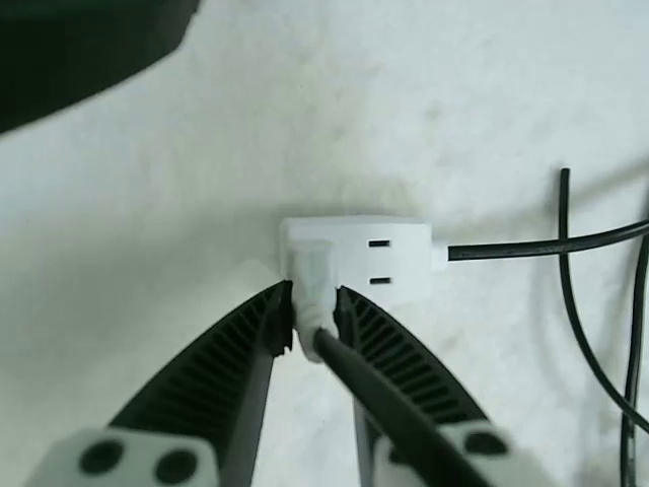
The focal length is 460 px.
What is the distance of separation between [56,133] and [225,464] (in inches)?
4.88

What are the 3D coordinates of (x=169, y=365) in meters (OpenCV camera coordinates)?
(-0.035, 0.026, 0.096)

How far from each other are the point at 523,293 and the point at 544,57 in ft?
0.291

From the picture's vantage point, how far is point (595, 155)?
6.82 inches

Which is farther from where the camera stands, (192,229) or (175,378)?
(192,229)

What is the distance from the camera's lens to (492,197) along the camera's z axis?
167 millimetres

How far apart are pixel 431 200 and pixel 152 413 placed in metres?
0.115

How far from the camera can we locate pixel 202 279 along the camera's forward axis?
15.2 cm

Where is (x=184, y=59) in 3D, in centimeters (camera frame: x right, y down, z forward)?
(-5.0, -6.2, 15.3)

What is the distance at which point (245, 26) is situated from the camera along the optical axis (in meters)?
0.157

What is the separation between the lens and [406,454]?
70mm

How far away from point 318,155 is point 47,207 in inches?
3.51

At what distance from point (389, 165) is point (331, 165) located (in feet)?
0.069

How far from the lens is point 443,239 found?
6.43 inches

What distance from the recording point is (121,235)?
5.87 inches

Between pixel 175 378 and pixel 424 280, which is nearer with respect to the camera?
pixel 175 378

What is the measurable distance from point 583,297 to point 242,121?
0.456ft

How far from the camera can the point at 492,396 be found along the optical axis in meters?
0.165

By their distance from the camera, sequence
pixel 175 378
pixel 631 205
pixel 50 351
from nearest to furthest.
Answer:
pixel 175 378 < pixel 50 351 < pixel 631 205

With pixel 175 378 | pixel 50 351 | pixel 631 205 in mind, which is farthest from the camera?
pixel 631 205

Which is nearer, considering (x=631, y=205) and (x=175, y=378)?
(x=175, y=378)

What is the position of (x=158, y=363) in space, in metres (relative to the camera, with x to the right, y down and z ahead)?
(-0.057, 0.039, 0.150)

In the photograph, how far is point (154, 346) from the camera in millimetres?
150
